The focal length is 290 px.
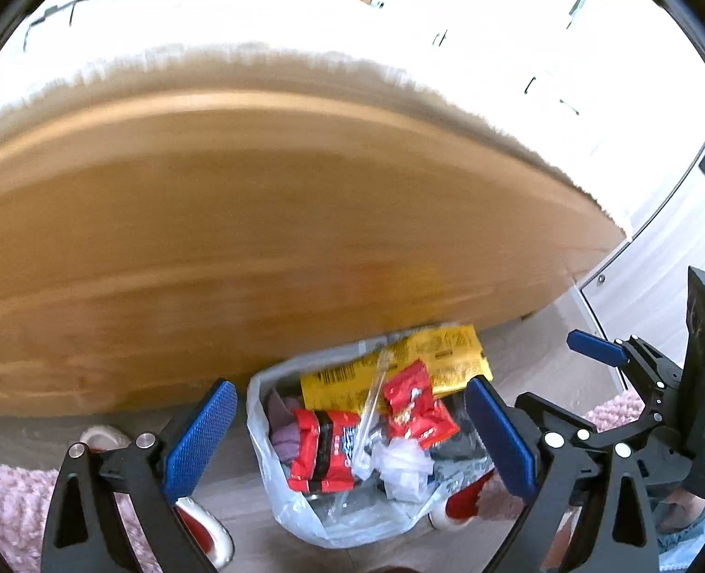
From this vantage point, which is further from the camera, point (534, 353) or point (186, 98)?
point (534, 353)

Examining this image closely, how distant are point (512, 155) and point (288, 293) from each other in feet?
0.541

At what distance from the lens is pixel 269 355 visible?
0.242m

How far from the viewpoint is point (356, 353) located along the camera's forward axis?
29.0 cm

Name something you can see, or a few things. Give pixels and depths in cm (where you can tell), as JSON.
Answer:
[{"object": "yellow wrapper", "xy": [446, 358], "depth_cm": 30.9}, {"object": "large wooden panel", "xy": [260, 242], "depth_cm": 13.3}, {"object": "clear plastic trash bag", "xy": [279, 494]}, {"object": "white cabinet", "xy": [656, 247]}, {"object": "red snack wrapper", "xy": [414, 407], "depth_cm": 28.0}]

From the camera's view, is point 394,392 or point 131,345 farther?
point 394,392

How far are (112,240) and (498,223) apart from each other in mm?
242

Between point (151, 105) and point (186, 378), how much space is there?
0.238m

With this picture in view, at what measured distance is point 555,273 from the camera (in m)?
0.397

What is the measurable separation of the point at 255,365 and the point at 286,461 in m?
0.099

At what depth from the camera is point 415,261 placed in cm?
20.0

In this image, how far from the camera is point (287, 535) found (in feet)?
0.939

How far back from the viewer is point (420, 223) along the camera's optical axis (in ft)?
0.545

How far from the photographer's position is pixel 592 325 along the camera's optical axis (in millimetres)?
849

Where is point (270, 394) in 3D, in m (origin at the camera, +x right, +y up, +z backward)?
(-0.083, -0.109, -0.267)

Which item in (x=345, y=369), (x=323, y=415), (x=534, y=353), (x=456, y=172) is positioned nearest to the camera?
(x=456, y=172)

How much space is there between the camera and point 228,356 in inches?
8.59

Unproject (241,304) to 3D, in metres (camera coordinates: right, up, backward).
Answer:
(-0.068, -0.011, -0.167)
